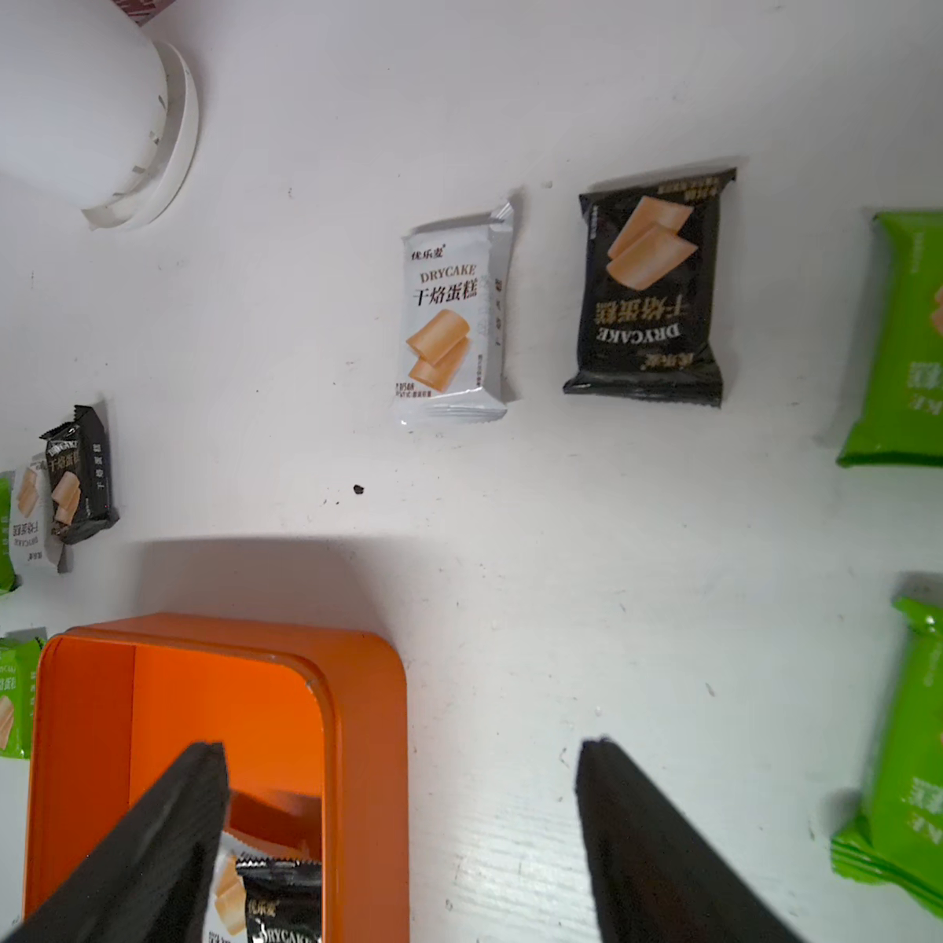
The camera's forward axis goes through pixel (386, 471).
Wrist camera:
Please report the offset of the black packet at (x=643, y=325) from the fingertips as a signed x, y, z triple in m along the camera axes x right, y down, z forward. 0.089, -0.098, 0.096
